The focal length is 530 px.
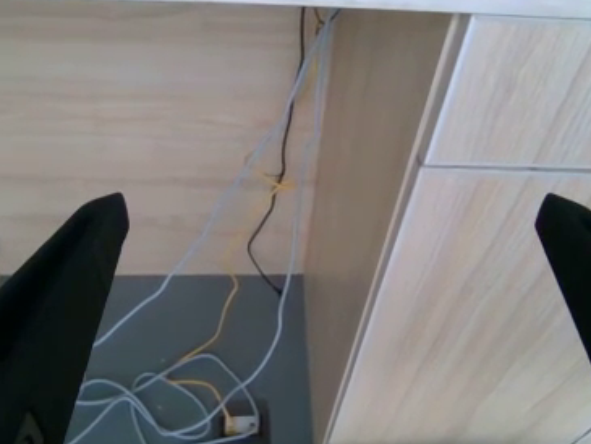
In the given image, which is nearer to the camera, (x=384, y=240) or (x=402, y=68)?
(x=402, y=68)

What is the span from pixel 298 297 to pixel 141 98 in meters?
0.592

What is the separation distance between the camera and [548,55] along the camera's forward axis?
0.389 metres

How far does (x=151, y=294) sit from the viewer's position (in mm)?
1269

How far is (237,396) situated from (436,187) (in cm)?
80.6

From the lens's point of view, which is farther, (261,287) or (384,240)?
(261,287)

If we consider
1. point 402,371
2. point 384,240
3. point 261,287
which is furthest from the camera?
point 261,287

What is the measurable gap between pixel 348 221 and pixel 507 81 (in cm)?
34.8

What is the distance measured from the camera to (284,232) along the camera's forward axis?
3.986 ft

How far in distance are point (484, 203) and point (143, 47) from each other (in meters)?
0.640

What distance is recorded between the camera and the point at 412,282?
0.571 meters

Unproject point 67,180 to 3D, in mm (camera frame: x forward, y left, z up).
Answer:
(1094, 470, 84)

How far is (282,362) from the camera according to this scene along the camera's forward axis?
46.65 inches

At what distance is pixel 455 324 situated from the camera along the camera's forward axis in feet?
2.083

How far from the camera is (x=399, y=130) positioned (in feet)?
1.614

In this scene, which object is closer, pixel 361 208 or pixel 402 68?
pixel 402 68

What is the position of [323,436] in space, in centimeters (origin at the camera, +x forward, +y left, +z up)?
(89.1, -4.6, -36.4)

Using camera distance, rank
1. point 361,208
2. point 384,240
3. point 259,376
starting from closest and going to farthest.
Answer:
point 384,240
point 361,208
point 259,376

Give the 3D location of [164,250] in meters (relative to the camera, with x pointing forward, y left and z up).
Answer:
(1.257, 0.310, -0.069)

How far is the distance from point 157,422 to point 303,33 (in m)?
0.814

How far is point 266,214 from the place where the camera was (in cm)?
117.7

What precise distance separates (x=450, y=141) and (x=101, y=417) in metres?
0.964

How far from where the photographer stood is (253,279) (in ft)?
4.273
